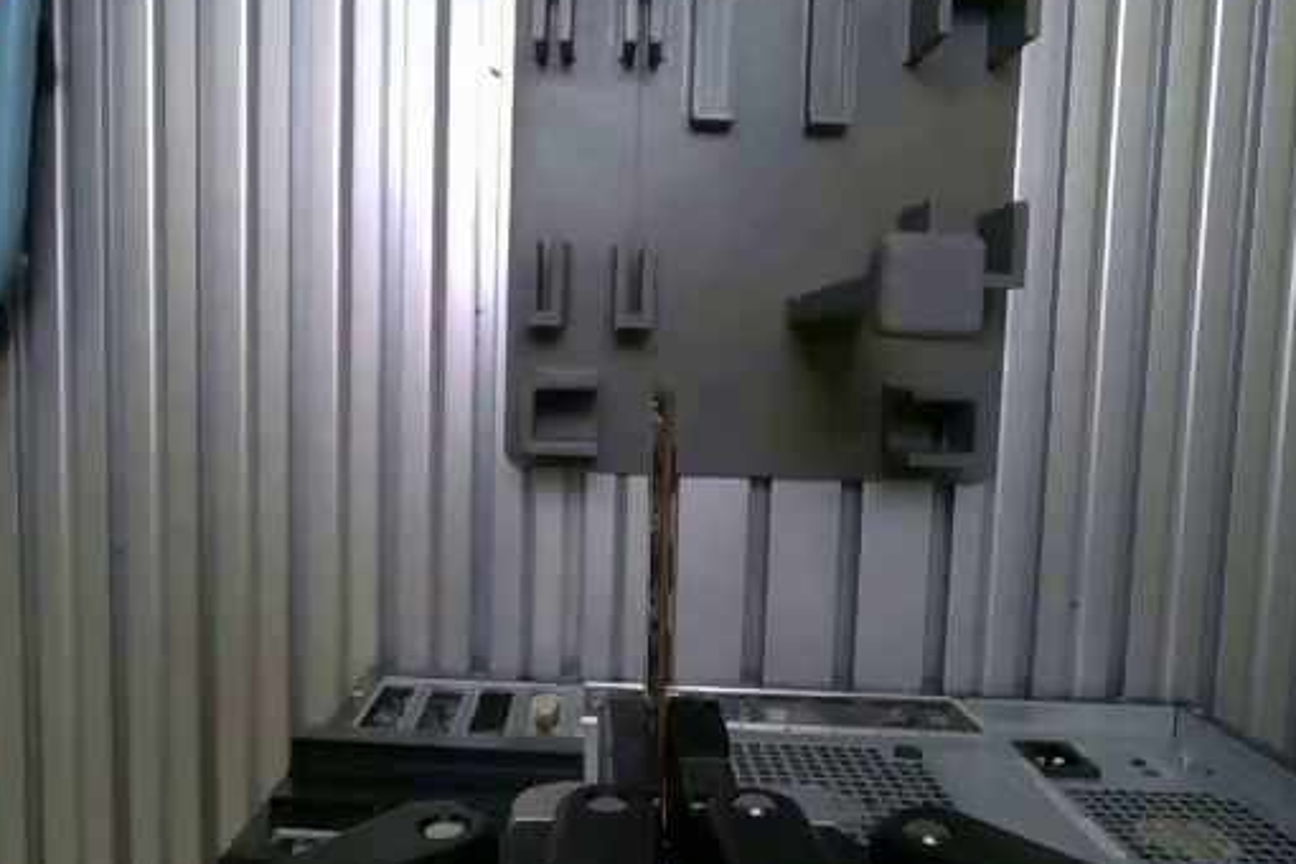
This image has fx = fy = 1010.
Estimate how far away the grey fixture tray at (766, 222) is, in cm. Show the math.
Actual size: about 19.8 cm
Opposite edges: (514, 199), (1024, 217)
Size in pixels = sqrt((1024 - 514)^2 + (217 - 199)^2) = 510 px
Depth = focal length * actual size / size in pixels = 1010 * 19.8 / 510 = 39.2 cm
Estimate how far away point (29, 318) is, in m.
0.427
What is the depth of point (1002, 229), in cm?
38.4
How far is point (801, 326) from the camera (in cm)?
41.5
